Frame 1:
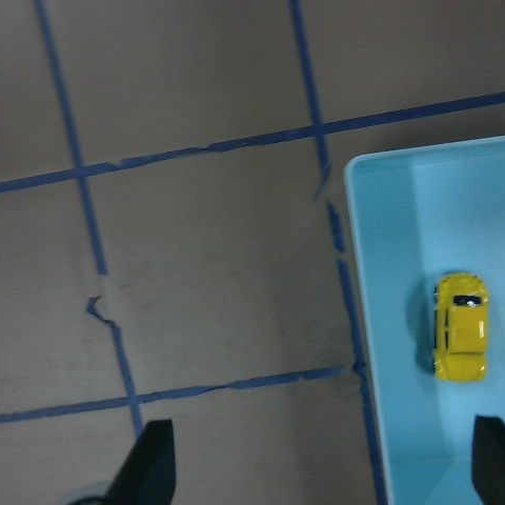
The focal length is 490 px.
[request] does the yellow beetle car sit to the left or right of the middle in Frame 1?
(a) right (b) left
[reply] a
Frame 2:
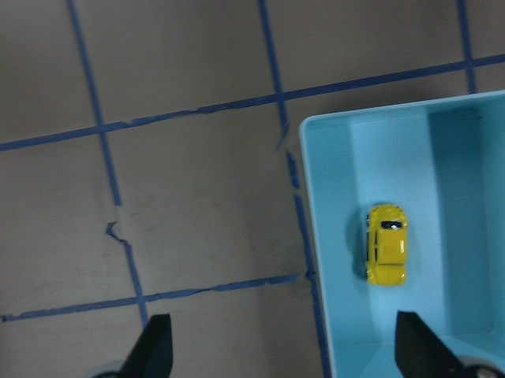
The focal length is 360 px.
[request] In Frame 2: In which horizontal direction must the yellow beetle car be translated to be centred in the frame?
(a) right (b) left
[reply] b
